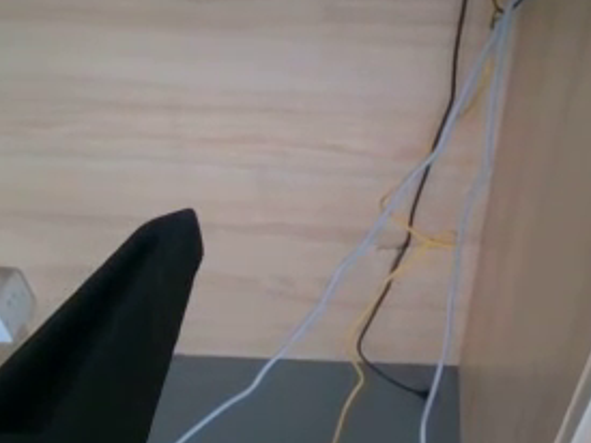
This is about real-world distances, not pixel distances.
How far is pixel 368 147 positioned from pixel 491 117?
0.524 ft

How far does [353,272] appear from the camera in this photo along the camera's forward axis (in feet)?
3.468

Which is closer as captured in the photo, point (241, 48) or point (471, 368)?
point (241, 48)

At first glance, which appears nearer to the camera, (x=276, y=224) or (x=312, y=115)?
(x=312, y=115)

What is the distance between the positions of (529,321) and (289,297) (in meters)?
0.554

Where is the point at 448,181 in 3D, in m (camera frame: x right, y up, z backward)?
(0.194, 0.048, -0.902)

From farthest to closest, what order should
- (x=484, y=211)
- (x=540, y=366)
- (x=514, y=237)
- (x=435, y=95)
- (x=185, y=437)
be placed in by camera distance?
1. (x=185, y=437)
2. (x=484, y=211)
3. (x=435, y=95)
4. (x=514, y=237)
5. (x=540, y=366)

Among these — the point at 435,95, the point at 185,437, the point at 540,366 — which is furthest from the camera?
the point at 185,437

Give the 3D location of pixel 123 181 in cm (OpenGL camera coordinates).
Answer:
(-22.2, 4.8, -100.4)

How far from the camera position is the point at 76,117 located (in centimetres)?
94.0

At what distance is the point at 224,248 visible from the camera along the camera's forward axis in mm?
1063

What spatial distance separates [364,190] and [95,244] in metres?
0.414

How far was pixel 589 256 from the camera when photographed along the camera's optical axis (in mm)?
437

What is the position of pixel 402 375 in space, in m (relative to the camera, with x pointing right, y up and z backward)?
(0.176, -0.258, -1.164)

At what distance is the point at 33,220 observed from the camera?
1.085 metres

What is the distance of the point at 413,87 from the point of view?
2.697ft

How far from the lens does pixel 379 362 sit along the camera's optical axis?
47.06 inches

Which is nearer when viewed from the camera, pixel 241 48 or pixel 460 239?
pixel 241 48

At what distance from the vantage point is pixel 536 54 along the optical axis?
0.633 m

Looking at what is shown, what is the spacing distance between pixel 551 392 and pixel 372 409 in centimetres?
64.5

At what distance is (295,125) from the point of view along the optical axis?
0.891 metres

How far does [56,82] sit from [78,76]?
0.029 m

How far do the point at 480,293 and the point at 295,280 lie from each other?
29.1 centimetres
